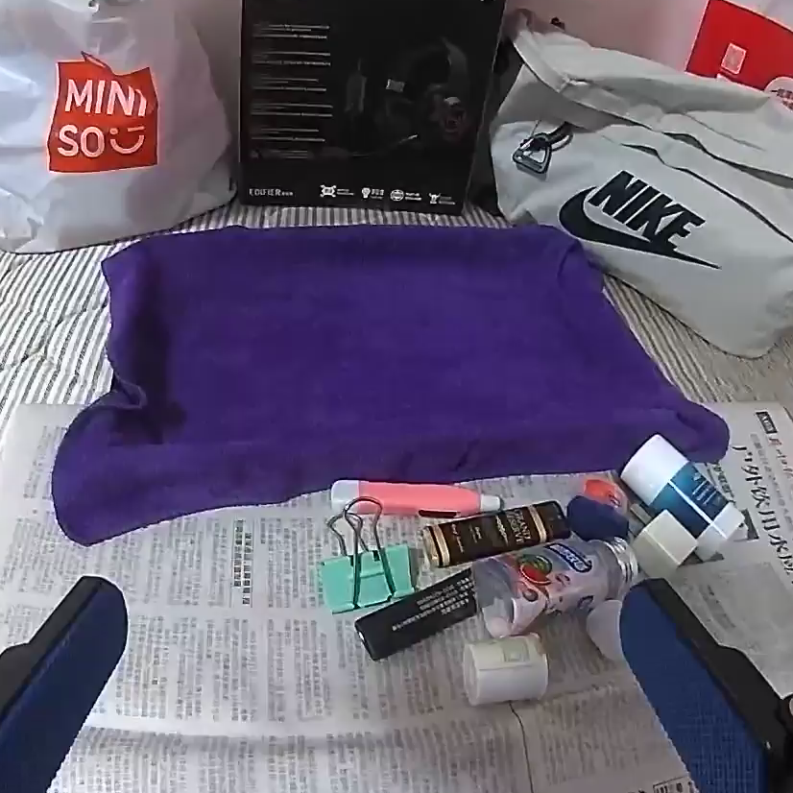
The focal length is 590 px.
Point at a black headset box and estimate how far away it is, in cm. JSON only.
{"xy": [365, 61], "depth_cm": 41.5}
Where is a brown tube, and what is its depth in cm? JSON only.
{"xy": [456, 542], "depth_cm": 28.9}
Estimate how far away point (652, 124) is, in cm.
42.0
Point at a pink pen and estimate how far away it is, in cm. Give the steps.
Pixel: (402, 499)
Opposite edges: (330, 495), (501, 504)
Size in pixels = √((501 − 330)² + (504 − 495)²) = 171 px
Physical size ≈ 9.1 cm
Depth = focal length × physical size ÷ size in pixels = 590 × 9.1 ÷ 171 = 31.4 cm
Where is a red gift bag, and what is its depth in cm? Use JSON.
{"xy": [738, 44], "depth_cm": 40.4}
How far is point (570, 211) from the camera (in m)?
0.467
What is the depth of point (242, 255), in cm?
41.5
